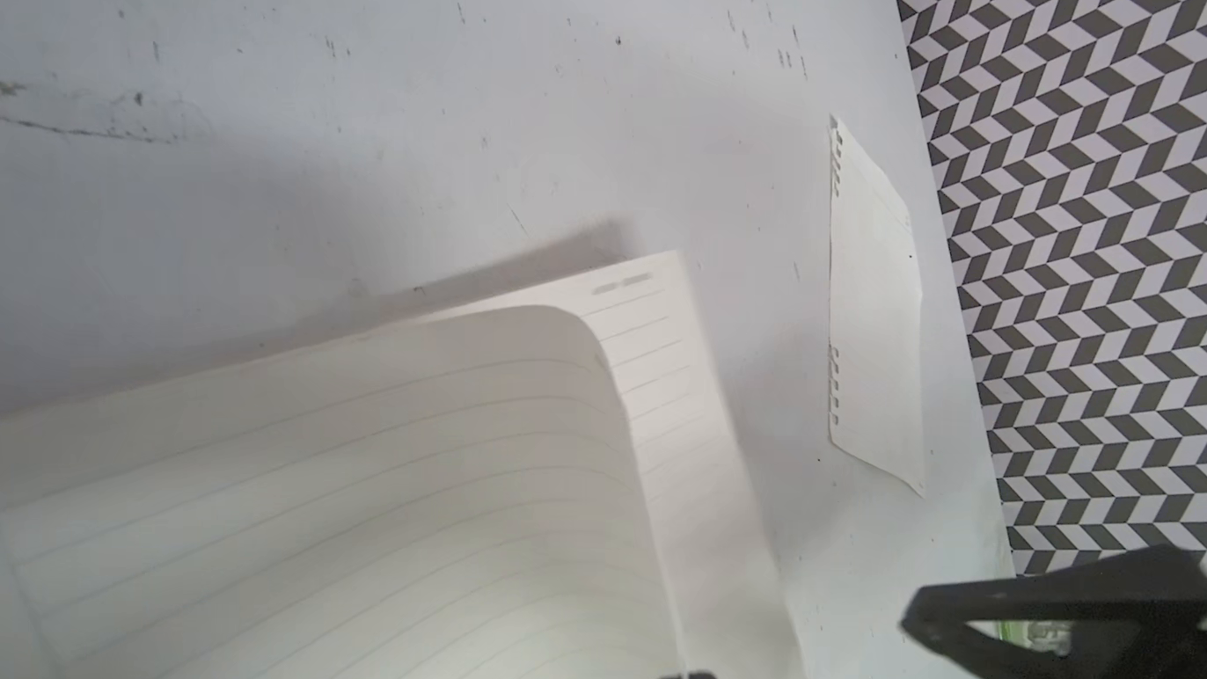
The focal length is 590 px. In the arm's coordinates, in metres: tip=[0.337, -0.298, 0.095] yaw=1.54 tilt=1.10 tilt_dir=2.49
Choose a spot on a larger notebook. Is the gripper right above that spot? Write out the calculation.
Larger notebook: at (315, 592)
Where the gripper would land: (431, 644)
Error right in the picture ≈ -0.026 m
Error up in the picture ≈ 0.011 m
Picture right, in the arm's axes = (cos(yaw), sin(yaw)) = (cos(1.54), sin(1.54)) = (0.031, 1.000)
Picture up, in the arm's axes = (-sin(yaw), cos(yaw)) = (-1.000, 0.031)
Move = error right · picture right + error up · picture up = -0.026 · (0.031, 1.000) + 0.011 · (-1.000, 0.031) = (-0.012, -0.026) m
Target = tip + move = (0.337, -0.298) + (-0.012, -0.026) = (0.325, -0.324) m
Distance to move = √((-0.012)² + (-0.026)²) = 0.029 m
Lined up (within 0.02 m)? 0.029 ≥ 0.02, so no
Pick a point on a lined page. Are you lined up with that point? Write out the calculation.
Lined page: at (632, 299)
Where the gripper would land: (431, 644)
Error right in the picture ≈ 0.055 m
Error up in the picture ≈ 0.095 m
Picture right, in the arm's axes = (cos(yaw), sin(yaw)) = (cos(1.54), sin(1.54)) = (0.031, 1.000)
Picture up, in the arm's axes = (-sin(yaw), cos(yaw)) = (-1.000, 0.031)
Move = error right · picture right + error up · picture up = 0.055 · (0.031, 1.000) + 0.095 · (-1.000, 0.031) = (-0.093, 0.058) m
Target = tip + move = (0.337, -0.298) + (-0.093, 0.058) = (0.244, -0.240) m
Distance to move = √((-0.093)² + 0.058²) = 0.110 m
Lined up (within 0.02 m)? 0.110 ≥ 0.02, so no
